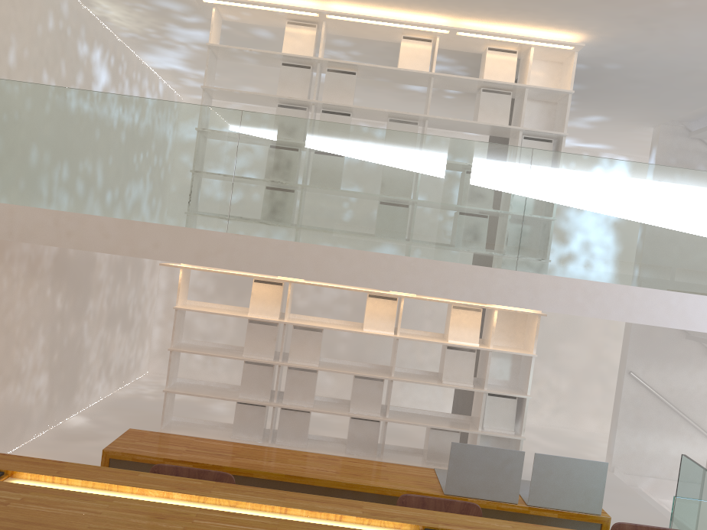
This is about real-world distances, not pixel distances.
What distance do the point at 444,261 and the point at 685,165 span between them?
4.73 metres

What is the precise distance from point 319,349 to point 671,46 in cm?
355

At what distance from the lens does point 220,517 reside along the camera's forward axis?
77.9 inches

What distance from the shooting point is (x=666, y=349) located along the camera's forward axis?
756 centimetres

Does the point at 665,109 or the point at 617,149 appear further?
the point at 617,149

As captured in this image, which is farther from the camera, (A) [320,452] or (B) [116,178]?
(A) [320,452]

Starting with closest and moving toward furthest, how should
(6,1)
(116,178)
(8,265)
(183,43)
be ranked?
(116,178), (6,1), (8,265), (183,43)

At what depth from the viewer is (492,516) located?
421 centimetres

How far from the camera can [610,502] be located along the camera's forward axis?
6458 millimetres

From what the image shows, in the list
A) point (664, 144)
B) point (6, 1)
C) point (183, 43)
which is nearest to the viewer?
point (6, 1)

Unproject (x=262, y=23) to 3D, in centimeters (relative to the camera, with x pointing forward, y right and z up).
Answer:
(558, -74, 198)

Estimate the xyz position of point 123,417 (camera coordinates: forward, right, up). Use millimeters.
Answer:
(7102, -2425, -1614)

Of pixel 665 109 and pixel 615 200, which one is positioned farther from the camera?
pixel 665 109

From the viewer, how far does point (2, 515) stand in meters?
1.80

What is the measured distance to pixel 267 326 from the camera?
541 centimetres

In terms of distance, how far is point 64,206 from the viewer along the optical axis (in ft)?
13.8

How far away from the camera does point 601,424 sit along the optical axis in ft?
31.2

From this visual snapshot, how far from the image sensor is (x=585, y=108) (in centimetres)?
726

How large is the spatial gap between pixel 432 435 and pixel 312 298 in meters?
4.32

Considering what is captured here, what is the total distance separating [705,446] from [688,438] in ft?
0.69

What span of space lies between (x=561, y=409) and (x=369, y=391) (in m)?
5.06

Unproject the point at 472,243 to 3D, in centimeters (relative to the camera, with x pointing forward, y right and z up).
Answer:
(423, 74, 13)

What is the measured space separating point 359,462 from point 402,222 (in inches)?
66.3
